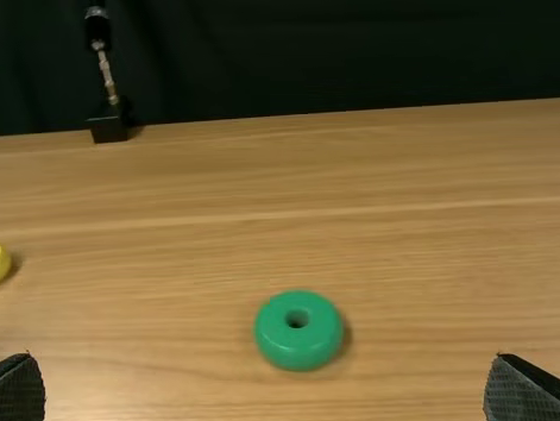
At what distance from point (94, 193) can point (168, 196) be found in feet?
0.281

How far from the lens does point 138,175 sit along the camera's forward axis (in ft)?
1.694

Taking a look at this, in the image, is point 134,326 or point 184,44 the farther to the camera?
point 184,44

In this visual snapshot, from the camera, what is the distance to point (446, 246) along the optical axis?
1.249 ft

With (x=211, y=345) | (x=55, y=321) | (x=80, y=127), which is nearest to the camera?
(x=211, y=345)

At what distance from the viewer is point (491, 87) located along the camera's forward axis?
0.697 m

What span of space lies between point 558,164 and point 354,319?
30.1 cm

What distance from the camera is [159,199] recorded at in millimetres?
471

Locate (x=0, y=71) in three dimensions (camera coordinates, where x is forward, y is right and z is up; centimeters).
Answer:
(70.4, -43.9, 21.8)

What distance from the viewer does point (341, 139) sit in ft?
1.823

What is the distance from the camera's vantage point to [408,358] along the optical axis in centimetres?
29.4

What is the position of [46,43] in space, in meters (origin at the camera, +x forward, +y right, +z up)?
(0.676, -0.350, 0.251)

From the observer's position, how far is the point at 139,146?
22.83 inches

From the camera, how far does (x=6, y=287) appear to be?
0.374m

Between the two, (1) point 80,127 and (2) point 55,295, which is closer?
(2) point 55,295

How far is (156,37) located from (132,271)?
17.63 inches

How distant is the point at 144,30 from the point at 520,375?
719mm

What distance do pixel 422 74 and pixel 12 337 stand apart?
2.042 feet

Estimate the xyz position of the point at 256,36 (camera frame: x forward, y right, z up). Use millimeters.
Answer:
(682, -35, 258)

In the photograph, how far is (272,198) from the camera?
1.505 ft

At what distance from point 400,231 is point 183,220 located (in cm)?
19.8

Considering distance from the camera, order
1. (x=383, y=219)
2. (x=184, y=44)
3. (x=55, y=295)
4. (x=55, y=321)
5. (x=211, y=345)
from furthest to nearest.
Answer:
1. (x=184, y=44)
2. (x=383, y=219)
3. (x=55, y=295)
4. (x=55, y=321)
5. (x=211, y=345)

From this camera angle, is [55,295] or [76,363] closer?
[76,363]
